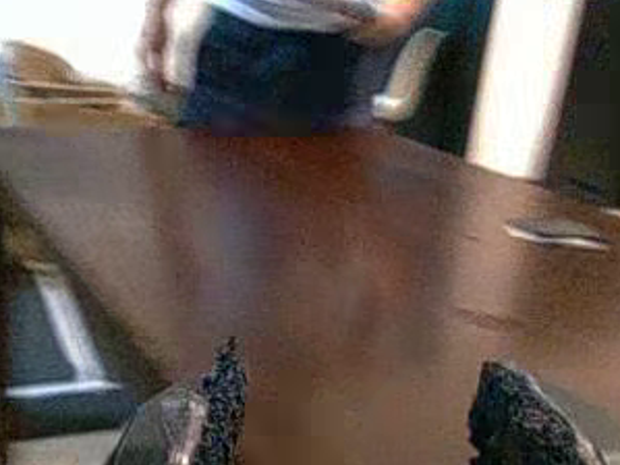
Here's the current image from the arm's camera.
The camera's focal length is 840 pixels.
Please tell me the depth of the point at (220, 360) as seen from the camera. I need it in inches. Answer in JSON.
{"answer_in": 4.4}

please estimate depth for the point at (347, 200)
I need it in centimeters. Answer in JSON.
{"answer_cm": 88.2}

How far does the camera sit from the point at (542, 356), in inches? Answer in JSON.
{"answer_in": 21.2}

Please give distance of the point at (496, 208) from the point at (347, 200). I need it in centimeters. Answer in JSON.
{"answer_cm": 16.0}

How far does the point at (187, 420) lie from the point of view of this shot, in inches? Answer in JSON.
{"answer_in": 3.6}

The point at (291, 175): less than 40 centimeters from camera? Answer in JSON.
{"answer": false}

